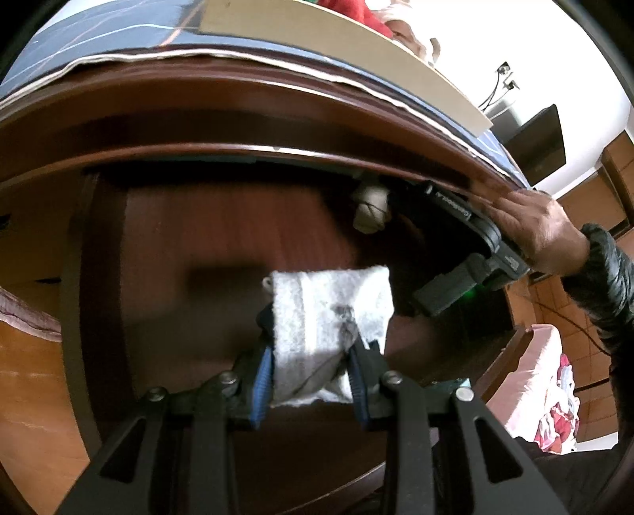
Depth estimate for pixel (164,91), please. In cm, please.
7.4 cm
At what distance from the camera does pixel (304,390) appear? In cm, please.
9.9 cm
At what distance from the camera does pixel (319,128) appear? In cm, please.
12.5 cm
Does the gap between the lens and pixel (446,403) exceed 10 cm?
Nope
